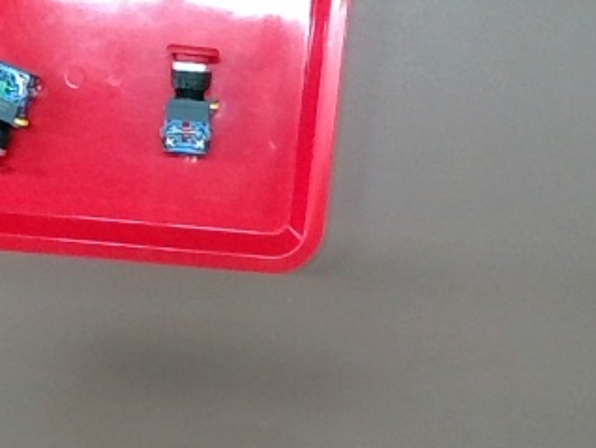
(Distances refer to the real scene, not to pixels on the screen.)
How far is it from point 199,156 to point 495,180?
23.1cm

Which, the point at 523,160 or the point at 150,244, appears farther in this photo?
the point at 523,160

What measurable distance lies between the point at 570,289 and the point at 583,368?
70 mm

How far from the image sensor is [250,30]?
54.9 centimetres

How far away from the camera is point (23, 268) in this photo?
561 mm

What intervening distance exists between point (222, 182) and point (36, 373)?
220 millimetres

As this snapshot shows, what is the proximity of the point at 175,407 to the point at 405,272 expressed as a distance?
21.9 centimetres

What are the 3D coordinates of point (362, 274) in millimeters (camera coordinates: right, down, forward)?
(50, 41, 589)

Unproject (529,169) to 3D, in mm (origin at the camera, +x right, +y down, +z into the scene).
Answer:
(178, -42, 587)

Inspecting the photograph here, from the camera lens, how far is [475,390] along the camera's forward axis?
0.614 meters

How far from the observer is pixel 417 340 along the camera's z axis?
602mm

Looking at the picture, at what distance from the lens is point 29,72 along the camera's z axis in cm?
51.6

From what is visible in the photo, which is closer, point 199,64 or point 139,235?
point 199,64

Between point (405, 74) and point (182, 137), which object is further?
point (405, 74)

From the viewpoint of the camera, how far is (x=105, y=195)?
0.558 metres

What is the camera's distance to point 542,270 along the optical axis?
602 millimetres

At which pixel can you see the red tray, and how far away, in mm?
[107,207], 560 mm

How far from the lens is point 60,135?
0.547 m
